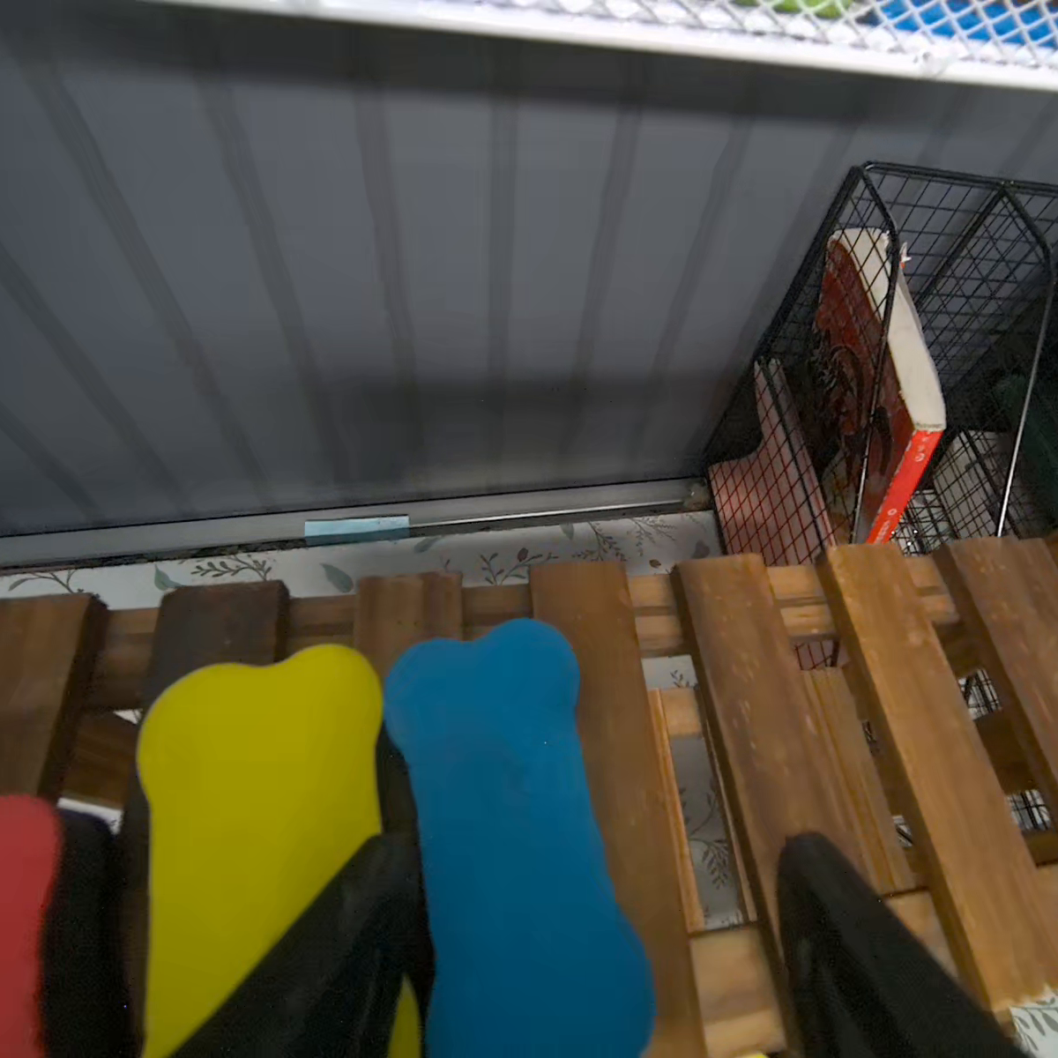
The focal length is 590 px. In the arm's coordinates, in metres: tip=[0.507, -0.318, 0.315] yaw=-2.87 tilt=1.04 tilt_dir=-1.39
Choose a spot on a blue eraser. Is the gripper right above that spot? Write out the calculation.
Blue eraser: at (517, 806)
Spot straight below the gripper: (586, 863)
Gap right in the image ≈ -0.011 m
Gap up in the image ≈ 0.007 m
Image right, in the arm's axes = (cos(yaw), sin(yaw)) = (cos(-2.87), sin(-2.87)) = (-0.963, -0.268)
Image up, in the arm's axes = (-sin(yaw), cos(yaw)) = (0.268, -0.963)
Move = gap right × image right + gap up × image up = -0.011 × (-0.963, -0.268) + 0.007 × (0.268, -0.963) = (0.012, -0.004) m
Target = tip + move = (0.507, -0.318) + (0.012, -0.004) = (0.519, -0.322) m
Length of the move = √(0.012² + (-0.004)²) = 0.013 m
Lined up (within 0.02 m)? 0.013 < 0.02, so yes
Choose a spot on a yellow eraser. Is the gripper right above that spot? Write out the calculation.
Yellow eraser: at (256, 789)
Spot straight below the gripper: (586, 863)
Gap right in the image ≈ -0.055 m
Gap up in the image ≈ 0.010 m
Image right, in the arm's axes = (cos(yaw), sin(yaw)) = (cos(-2.87), sin(-2.87)) = (-0.963, -0.268)
Image up, in the arm's axes = (-sin(yaw), cos(yaw)) = (0.268, -0.963)
Move = gap right × image right + gap up × image up = -0.055 × (-0.963, -0.268) + 0.010 × (0.268, -0.963) = (0.056, 0.005) m
Target = tip + move = (0.507, -0.318) + (0.056, 0.005) = (0.563, -0.313) m
Length of the move = √(0.056² + 0.005²) = 0.056 m
Lined up (within 0.02 m)? 0.056 ≥ 0.02, so no
